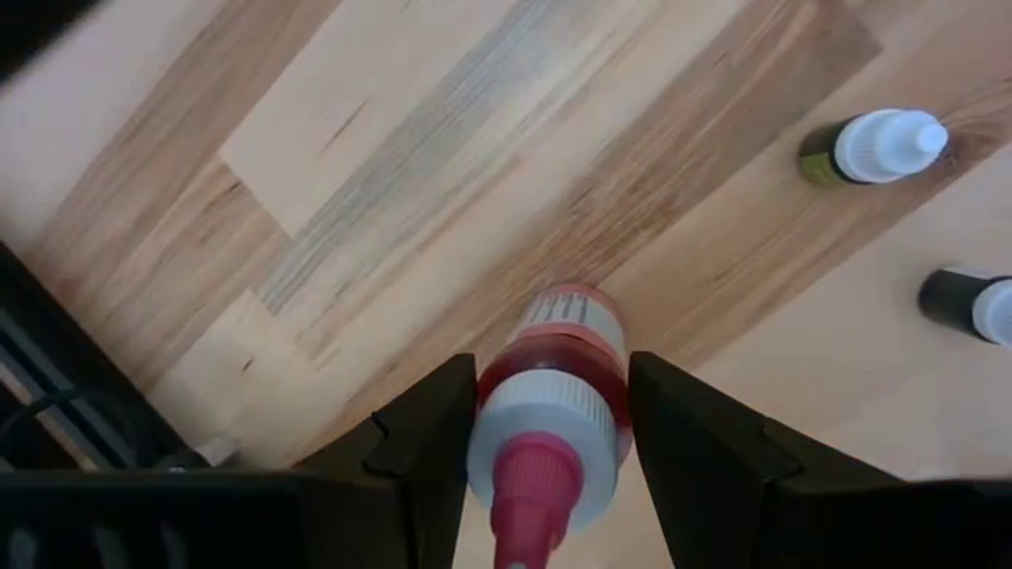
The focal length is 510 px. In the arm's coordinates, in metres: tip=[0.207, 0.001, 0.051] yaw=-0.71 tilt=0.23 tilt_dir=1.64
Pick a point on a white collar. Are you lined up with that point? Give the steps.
White collar: pixel (544, 406)
Where the gripper would land: (557, 379)
Error right in the picture ≈ -0.001 m
Error up in the picture ≈ 0.002 m
Picture right, in the arm's axes = (cos(yaw), sin(yaw)) = (cos(-0.71), sin(-0.71)) = (0.758, -0.652)
Picture up, in the arm's axes = (-sin(yaw), cos(yaw)) = (0.652, 0.758)
Move = error right × picture right + error up × picture up = -0.001 × (0.758, -0.652) + 0.002 × (0.652, 0.758) = (0.001, 0.002) m
New position = tip + move = (0.207, 0.001) + (0.001, 0.002) = (0.208, 0.003) m
Distance to move = √(0.001² + 0.002²) = 0.002 m
Lined up (within 0.02 m)? 0.002 < 0.02, so yes
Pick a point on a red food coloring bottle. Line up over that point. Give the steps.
Red food coloring bottle: pixel (549, 372)
Where the gripper would land: (557, 379)
Error right in the picture ≈ 0.000 m
Error up in the picture ≈ 0.005 m
Picture right, in the arm's axes = (cos(yaw), sin(yaw)) = (cos(-0.71), sin(-0.71)) = (0.758, -0.652)
Picture up, in the arm's axes = (-sin(yaw), cos(yaw)) = (0.652, 0.758)
Move = error right × picture right + error up × picture up = 0.000 × (0.758, -0.652) + 0.005 × (0.652, 0.758) = (0.003, 0.004) m
New position = tip + move = (0.207, 0.001) + (0.003, 0.004) = (0.210, 0.005) m
Distance to move = √(0.003² + 0.004²) = 0.005 m
Lined up before the move (within 0.02 m)? 0.005 < 0.02, so yes
